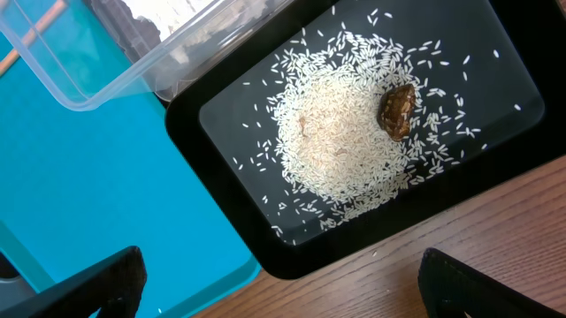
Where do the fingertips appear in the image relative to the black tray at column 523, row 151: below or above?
below
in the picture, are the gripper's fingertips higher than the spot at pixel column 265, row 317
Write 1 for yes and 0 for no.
1
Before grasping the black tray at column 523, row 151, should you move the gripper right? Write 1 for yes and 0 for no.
1
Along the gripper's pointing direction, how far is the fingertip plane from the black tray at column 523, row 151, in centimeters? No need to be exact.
about 13 centimeters
